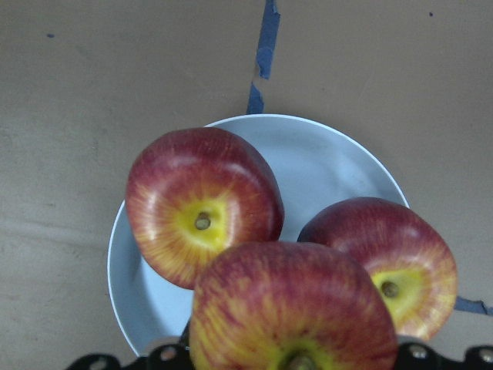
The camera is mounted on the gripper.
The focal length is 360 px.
Input: from the fingertips, is the apple @ (202,196) under 10 centimeters away
True or false?
Output: True
Input: Can you tell me the distance from the gripper's fingers to the plate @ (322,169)?
Output: 9.2 centimeters
